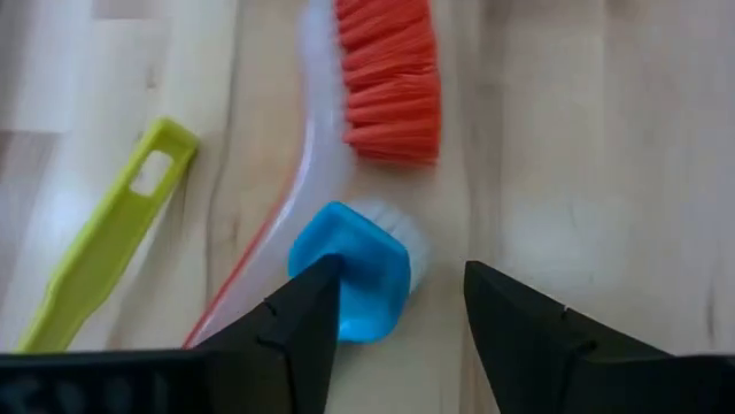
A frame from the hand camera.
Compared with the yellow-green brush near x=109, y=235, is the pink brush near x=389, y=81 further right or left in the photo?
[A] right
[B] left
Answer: A
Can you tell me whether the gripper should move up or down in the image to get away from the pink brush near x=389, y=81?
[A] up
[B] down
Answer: B
